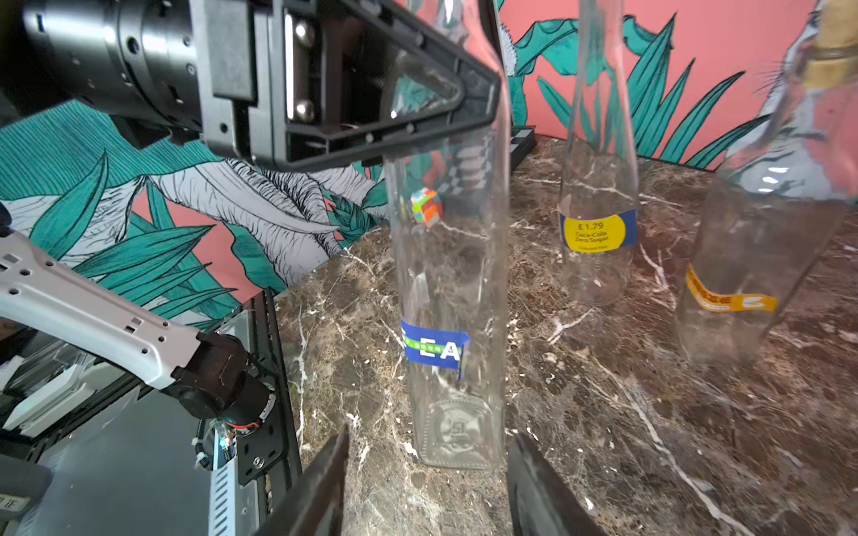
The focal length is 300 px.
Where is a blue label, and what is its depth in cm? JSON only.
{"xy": [433, 347], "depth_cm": 14.9}
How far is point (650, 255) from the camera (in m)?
0.401
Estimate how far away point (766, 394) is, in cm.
27.1
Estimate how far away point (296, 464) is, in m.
0.396
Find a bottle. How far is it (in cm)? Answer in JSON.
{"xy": [597, 207], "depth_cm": 28.8}
